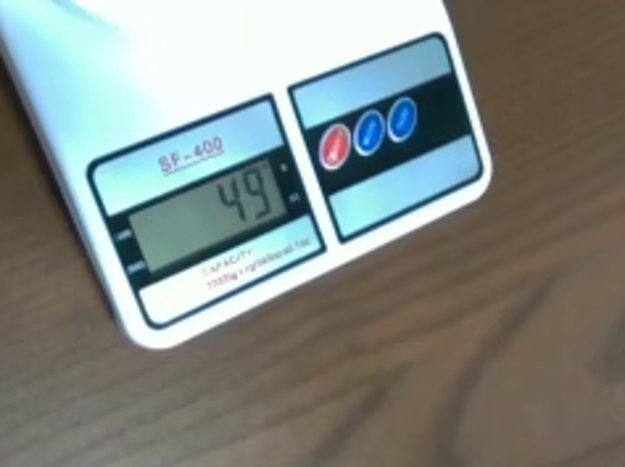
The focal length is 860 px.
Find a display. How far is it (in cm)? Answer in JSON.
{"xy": [230, 204], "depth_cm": 27.6}
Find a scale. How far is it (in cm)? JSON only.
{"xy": [241, 83], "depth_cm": 27.4}
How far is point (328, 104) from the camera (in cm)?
28.8
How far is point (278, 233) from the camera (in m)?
0.283
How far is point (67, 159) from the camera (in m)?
0.252
